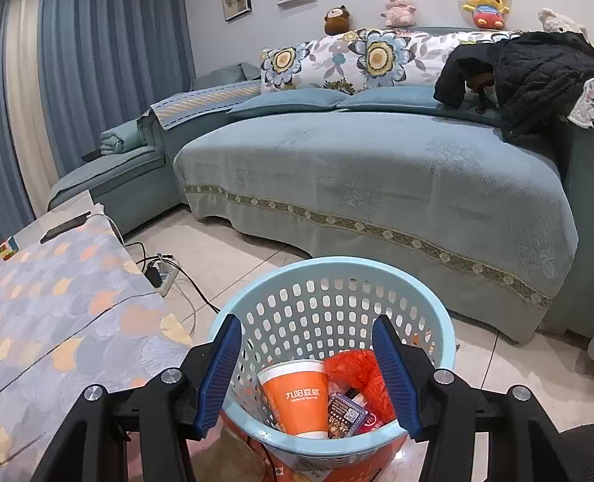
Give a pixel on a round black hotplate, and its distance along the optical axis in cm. This image doesn't seem to have a round black hotplate in it.
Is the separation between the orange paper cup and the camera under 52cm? Yes.
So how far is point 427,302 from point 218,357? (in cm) 27.0cm.
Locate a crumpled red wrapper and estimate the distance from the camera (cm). 354,366, 34.1cm
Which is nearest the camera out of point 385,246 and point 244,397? Point 244,397.
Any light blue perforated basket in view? Yes.
